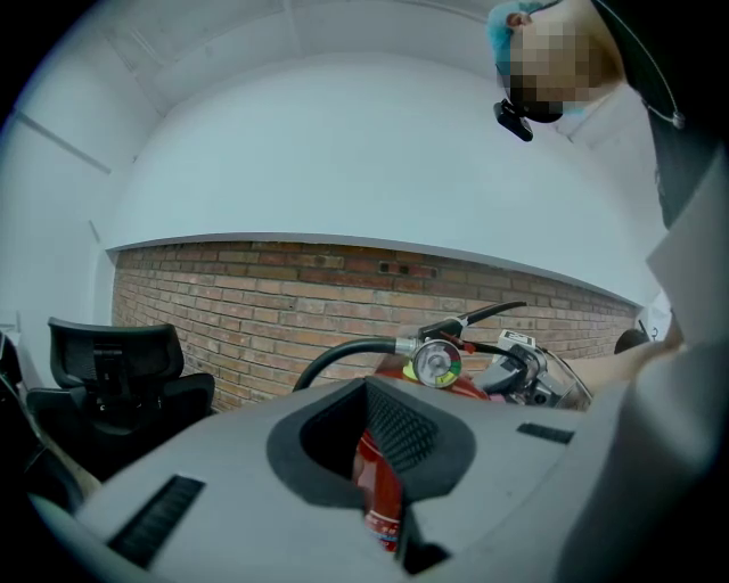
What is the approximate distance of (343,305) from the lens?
2.084ft

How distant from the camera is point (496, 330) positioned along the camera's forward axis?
619mm

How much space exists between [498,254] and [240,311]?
3.354 feet

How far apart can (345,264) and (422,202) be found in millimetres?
354

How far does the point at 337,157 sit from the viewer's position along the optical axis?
532 millimetres

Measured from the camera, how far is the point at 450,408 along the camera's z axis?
64mm

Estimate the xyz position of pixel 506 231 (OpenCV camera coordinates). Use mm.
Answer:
(536, -230, 513)

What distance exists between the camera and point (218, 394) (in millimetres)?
599

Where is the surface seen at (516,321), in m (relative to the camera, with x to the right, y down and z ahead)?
(0.697, 0.131, 0.621)

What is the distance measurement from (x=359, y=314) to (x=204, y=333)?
2.427 ft

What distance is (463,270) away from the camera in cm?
64.4

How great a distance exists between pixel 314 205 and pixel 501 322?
87.4 centimetres

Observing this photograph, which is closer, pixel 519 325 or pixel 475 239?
pixel 475 239

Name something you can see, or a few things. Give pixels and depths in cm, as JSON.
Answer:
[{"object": "brick wall", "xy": [286, 309], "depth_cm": 63.6}]

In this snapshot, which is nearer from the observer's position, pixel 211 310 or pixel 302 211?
pixel 302 211

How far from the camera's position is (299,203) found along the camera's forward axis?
1.700ft

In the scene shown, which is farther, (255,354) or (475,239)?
(255,354)

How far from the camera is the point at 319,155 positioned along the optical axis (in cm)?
53.4
